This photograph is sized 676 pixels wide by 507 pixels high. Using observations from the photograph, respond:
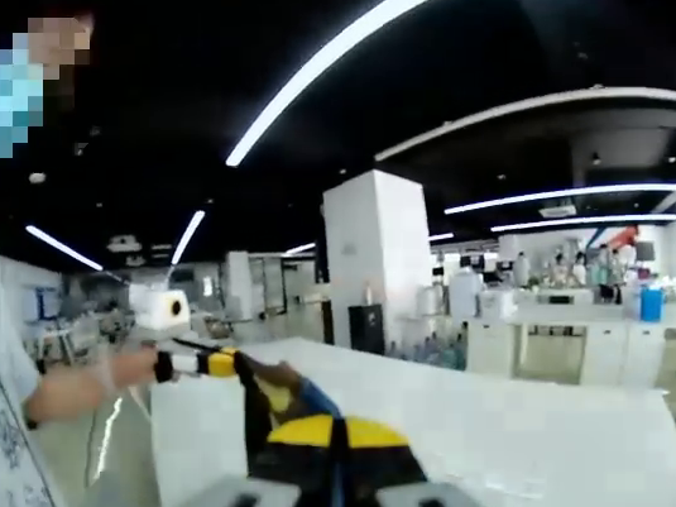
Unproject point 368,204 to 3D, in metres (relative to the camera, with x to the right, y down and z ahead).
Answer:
(0.368, -0.606, 3.200)

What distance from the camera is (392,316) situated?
2984 mm

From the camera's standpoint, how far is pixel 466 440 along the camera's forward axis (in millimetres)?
510

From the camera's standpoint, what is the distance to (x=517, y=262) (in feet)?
18.16

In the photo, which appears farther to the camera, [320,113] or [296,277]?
[296,277]

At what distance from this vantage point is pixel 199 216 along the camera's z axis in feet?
14.38

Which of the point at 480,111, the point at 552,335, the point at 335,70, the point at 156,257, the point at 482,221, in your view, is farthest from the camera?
the point at 482,221

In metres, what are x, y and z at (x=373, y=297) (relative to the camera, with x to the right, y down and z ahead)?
(0.421, 0.522, 3.100)

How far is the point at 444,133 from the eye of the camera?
8.843 feet

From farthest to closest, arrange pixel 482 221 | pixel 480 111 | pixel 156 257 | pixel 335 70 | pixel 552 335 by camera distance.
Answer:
pixel 482 221, pixel 156 257, pixel 552 335, pixel 480 111, pixel 335 70

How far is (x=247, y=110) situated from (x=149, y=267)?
5.18m

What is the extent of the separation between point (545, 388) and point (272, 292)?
241.93 inches

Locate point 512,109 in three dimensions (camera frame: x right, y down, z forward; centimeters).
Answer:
(168.5, -149.6, 192.2)

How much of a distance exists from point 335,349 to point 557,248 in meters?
6.35

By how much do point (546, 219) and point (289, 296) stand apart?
664.7 centimetres

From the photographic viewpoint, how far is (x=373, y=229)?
10.292ft

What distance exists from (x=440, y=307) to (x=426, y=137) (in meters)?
1.93

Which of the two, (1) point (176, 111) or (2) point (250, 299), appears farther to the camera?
(2) point (250, 299)

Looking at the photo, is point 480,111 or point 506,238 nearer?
point 480,111

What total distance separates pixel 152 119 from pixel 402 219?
10.155 feet

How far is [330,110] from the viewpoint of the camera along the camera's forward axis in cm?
233.1

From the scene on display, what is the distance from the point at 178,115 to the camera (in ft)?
6.38

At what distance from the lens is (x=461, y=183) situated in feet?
13.38
